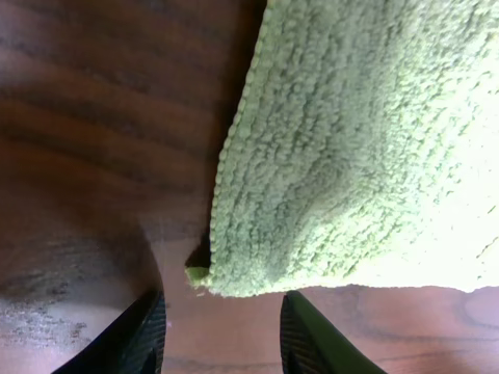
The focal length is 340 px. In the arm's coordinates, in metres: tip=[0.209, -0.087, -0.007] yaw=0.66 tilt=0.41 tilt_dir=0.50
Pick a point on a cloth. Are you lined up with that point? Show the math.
Cloth: pixel (384, 147)
Spot straight below the gripper: (211, 297)
Error right in the picture: about 0.052 m
Error up in the picture: about 0.041 m
Picture right, in the arm's axes = (cos(yaw), sin(yaw)) = (cos(0.66), sin(0.66)) = (0.790, 0.613)
Picture up, in the arm's axes = (-sin(yaw), cos(yaw)) = (-0.613, 0.790)
Move = error right * picture right + error up * picture up = 0.052 * (0.790, 0.613) + 0.041 * (-0.613, 0.790) = (0.016, 0.064) m
Target = tip + move = (0.209, -0.087) + (0.016, 0.064) = (0.225, -0.023) m
Distance to move = sqrt(0.016^2 + 0.064^2) = 0.066 m
Lined up (within 0.02 m)? 0.066 >= 0.02, so no
